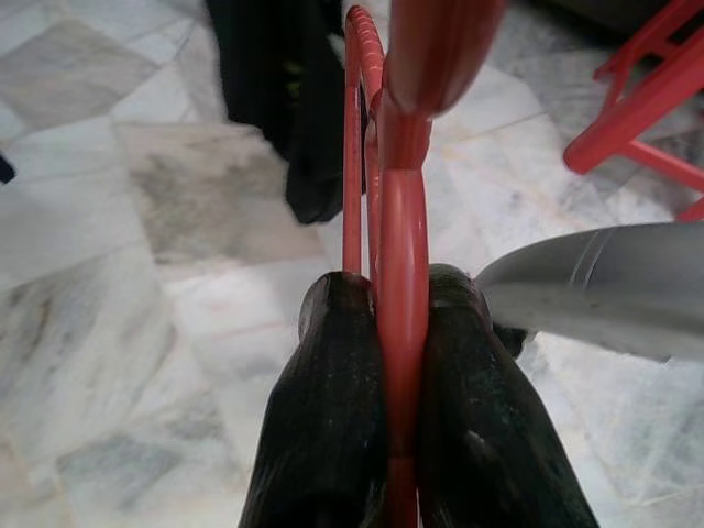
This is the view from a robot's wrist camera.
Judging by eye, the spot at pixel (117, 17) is 100.6 centimeters from the camera.
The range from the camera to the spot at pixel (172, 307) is 82.0 centimeters.
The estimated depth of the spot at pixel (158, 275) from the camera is 83.9 centimeters.
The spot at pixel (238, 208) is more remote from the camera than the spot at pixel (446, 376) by 83.6 centimeters.
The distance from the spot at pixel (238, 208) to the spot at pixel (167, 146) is 20.4 centimeters.
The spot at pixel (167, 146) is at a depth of 92.1 centimeters.
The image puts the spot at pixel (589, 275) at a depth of 32.0 centimeters.
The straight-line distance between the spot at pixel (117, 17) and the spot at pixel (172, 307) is 70.2 centimeters.
